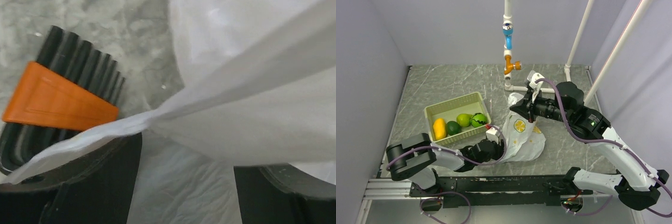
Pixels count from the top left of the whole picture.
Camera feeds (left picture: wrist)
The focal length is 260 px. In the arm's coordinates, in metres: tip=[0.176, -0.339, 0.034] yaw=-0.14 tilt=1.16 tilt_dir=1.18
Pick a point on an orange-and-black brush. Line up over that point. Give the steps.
Orange-and-black brush: pixel (58, 99)
Where the gripper would land: (176, 135)
Error right in the image ≈ -0.067 m
Error up in the image ≈ 0.015 m
Image right, in the arm's axes = (cos(yaw), sin(yaw)) = (cos(-0.14), sin(-0.14)) = (0.990, -0.140)
Image up, in the arm's axes = (-sin(yaw), cos(yaw)) = (0.140, 0.990)
Move = error right × image right + error up × image up = -0.067 × (0.990, -0.140) + 0.015 × (0.140, 0.990) = (-0.064, 0.024) m
Goal = tip + move = (0.176, -0.339) + (-0.064, 0.024) = (0.112, -0.315) m
Length of the move = √((-0.064)² + 0.024²) = 0.068 m
Lined up before the move (within 0.02 m)? 0.068 ≥ 0.02, so no
